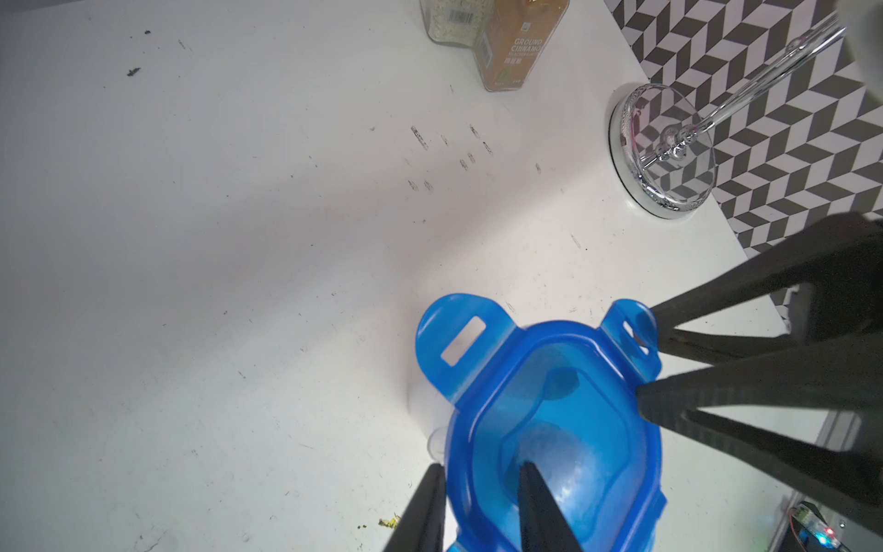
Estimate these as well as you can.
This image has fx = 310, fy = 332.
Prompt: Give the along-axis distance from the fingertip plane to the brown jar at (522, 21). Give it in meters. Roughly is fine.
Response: 0.24 m or so.

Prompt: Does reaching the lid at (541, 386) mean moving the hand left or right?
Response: Right, judging by the image.

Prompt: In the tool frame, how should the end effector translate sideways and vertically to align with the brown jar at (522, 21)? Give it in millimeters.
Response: You'd move 41 mm right and 157 mm up.

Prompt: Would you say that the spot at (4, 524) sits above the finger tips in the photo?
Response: No.

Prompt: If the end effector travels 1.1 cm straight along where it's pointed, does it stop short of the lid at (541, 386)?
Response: Yes

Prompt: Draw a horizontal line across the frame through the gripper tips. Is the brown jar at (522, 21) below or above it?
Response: In the frame, the brown jar at (522, 21) is above the gripper tips.

